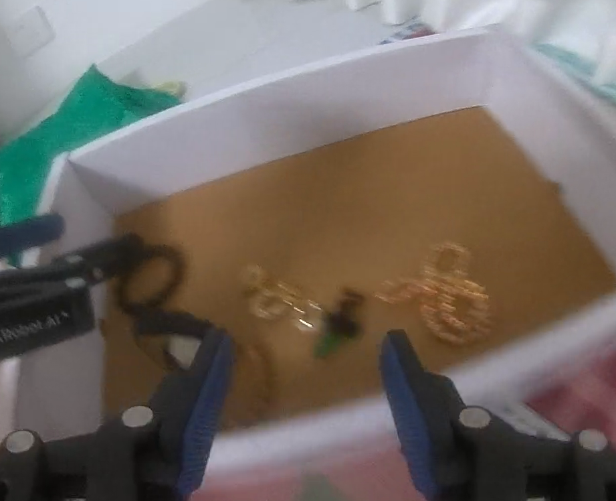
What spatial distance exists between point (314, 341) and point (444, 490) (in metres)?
0.23

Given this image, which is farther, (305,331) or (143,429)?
(305,331)

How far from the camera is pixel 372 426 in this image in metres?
0.17

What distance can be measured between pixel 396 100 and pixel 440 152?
0.07m

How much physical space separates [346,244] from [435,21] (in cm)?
38.7

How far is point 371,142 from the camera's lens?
410 millimetres

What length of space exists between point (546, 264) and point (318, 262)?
0.19 m

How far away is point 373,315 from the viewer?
302 mm

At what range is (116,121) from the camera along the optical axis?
477mm

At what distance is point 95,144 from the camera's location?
13.91 inches

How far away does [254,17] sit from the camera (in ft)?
2.34

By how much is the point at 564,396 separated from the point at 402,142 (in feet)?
0.93

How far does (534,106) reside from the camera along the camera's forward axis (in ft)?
1.07

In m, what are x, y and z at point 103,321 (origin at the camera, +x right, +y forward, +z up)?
(-0.188, 0.343, -0.068)

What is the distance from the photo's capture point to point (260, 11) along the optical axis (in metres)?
0.73

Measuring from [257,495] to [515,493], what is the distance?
23.0 centimetres

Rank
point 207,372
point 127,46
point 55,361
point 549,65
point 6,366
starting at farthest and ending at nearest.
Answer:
point 127,46
point 549,65
point 55,361
point 6,366
point 207,372

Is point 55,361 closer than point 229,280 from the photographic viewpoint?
Yes

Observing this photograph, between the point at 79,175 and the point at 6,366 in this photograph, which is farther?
the point at 79,175

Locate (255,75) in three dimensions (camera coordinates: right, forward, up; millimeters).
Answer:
(-77, 567, 259)

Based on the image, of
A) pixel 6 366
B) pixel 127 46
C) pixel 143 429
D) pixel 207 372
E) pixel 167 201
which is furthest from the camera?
pixel 127 46

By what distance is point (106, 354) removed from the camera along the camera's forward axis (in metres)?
0.32

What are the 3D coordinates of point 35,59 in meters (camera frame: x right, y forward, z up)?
(-0.589, 0.669, 0.401)
